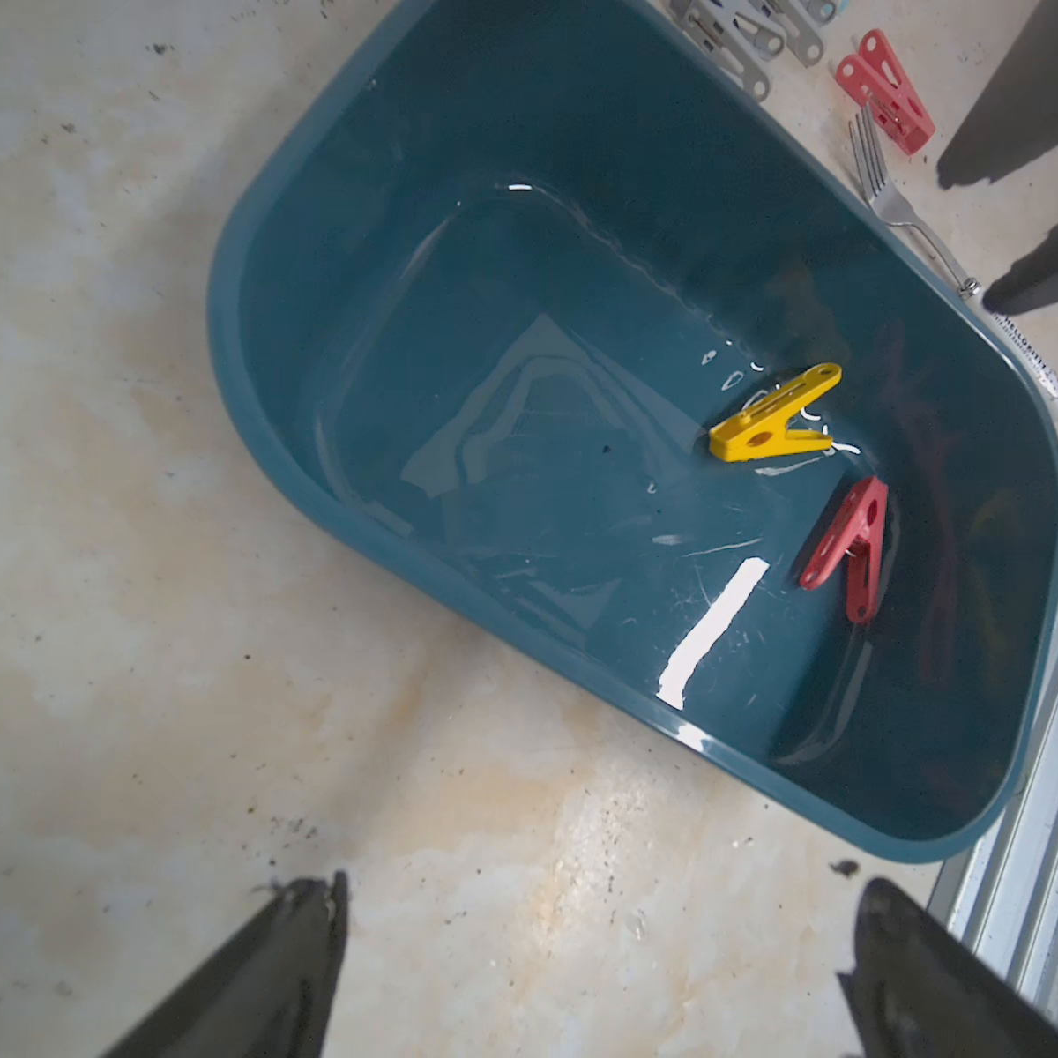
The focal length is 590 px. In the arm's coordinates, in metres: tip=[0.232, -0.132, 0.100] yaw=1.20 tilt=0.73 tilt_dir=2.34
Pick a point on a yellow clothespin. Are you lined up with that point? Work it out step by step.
Yellow clothespin: pixel (756, 435)
Going straight down, the gripper lands at: (466, 790)
Offset right in the image ≈ 0.101 m
Offset up in the image ≈ 0.113 m
Image right, in the arm's axes = (cos(yaw), sin(yaw)) = (cos(1.20), sin(1.20)) = (0.362, 0.932)
Image up, in the arm's axes = (-sin(yaw), cos(yaw)) = (-0.932, 0.362)
Move = offset right × image right + offset up × image up = 0.101 × (0.362, 0.932) + 0.113 × (-0.932, 0.362) = (-0.069, 0.135) m
Target = tip + move = (0.232, -0.132) + (-0.069, 0.135) = (0.163, 0.003) m
Distance to move = √((-0.069)² + 0.135²) = 0.152 m
Lined up (within 0.02 m)? 0.152 ≥ 0.02, so no
